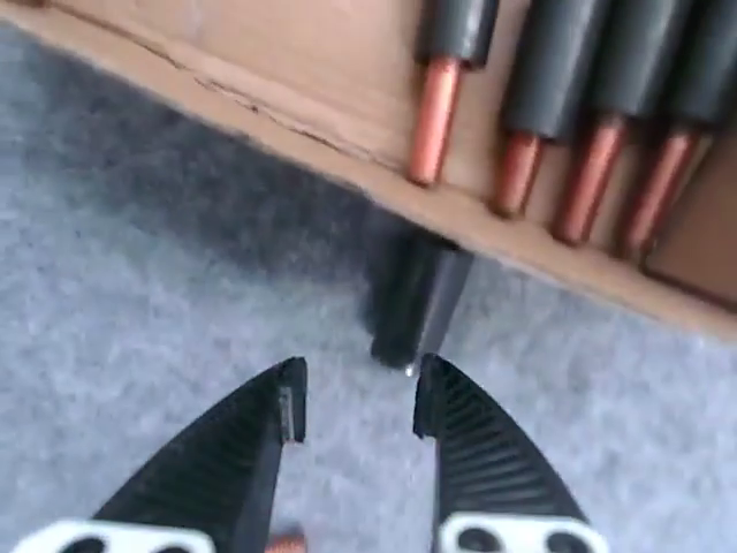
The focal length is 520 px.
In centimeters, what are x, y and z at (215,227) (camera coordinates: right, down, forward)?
(-4.7, -1.4, 15.2)

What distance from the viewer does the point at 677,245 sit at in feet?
0.401

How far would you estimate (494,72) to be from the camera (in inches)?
5.38

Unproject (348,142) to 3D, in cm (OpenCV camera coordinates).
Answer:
(-0.8, -3.7, 14.3)

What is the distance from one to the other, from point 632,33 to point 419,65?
0.051 meters

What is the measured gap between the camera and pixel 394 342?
0.147 metres

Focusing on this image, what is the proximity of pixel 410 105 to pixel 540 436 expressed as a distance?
0.106 meters

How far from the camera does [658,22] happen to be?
0.119 m

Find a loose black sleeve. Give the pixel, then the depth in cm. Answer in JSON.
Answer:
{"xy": [415, 305], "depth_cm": 14.4}

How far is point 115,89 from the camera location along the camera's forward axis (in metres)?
0.145

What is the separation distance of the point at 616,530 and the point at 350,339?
0.106 m

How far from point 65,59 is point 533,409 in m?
0.168

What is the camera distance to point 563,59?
4.84 inches

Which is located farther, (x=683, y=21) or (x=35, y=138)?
(x=35, y=138)

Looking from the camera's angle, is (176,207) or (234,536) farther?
(176,207)

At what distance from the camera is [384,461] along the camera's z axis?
0.164m

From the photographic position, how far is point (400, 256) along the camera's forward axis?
150mm

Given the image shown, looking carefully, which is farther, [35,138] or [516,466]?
[35,138]
